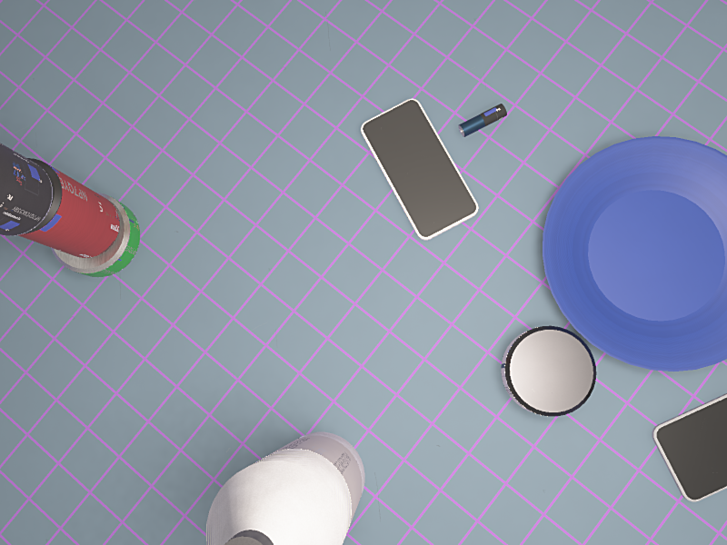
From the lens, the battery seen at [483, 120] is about 68.5 cm away.
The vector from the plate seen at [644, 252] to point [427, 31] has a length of 32.7 cm.
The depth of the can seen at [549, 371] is 62.1 cm.
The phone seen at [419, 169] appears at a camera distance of 68.8 cm.
